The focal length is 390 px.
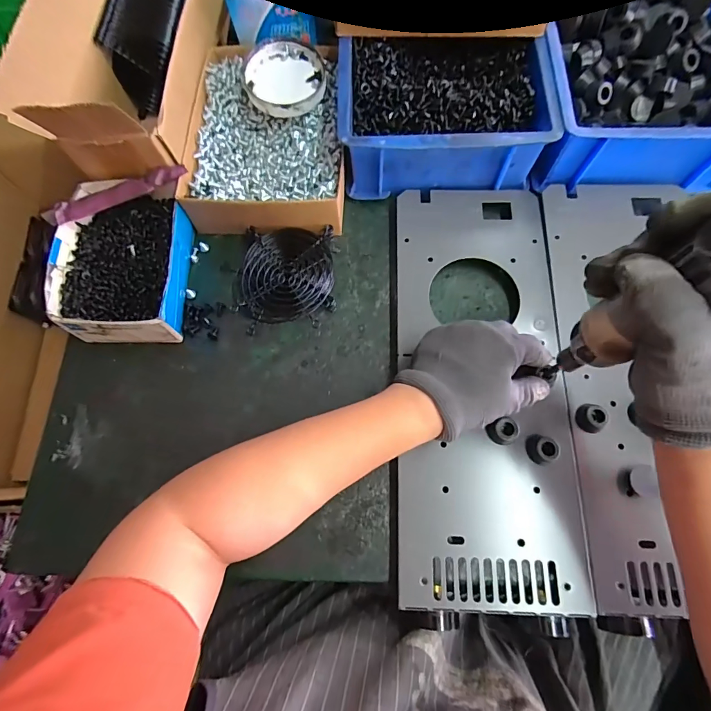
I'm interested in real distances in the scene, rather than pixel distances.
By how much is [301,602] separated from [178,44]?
1.873ft

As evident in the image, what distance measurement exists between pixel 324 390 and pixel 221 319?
5.12 inches

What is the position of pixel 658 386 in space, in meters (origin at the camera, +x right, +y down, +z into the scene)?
(0.160, 0.017, 0.206)

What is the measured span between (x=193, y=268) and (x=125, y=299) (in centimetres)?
7.4

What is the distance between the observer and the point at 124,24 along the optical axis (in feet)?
1.410

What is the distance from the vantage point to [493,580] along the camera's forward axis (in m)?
0.305

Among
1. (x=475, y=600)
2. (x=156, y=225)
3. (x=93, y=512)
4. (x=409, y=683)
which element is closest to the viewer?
(x=409, y=683)

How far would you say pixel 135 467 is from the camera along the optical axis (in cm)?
35.0

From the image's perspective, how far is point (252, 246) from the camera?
0.398 metres

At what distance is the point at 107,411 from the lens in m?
0.370

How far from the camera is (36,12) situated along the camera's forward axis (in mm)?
366

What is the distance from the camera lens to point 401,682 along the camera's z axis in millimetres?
251

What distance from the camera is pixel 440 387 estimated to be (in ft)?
0.950

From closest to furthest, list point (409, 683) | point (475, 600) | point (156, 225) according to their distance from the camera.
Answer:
point (409, 683), point (475, 600), point (156, 225)

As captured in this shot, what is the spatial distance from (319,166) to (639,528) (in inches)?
17.35

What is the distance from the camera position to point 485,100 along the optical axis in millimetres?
373

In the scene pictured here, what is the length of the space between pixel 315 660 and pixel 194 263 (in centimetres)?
37.0

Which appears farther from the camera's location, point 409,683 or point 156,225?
point 156,225

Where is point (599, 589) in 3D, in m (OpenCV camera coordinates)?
(0.188, 0.180, 0.300)

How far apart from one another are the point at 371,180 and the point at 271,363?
0.710 ft

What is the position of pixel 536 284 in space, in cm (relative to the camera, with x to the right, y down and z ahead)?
(17.7, -6.9, 38.1)

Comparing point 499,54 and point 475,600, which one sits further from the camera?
point 499,54

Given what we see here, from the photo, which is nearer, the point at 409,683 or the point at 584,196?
the point at 409,683
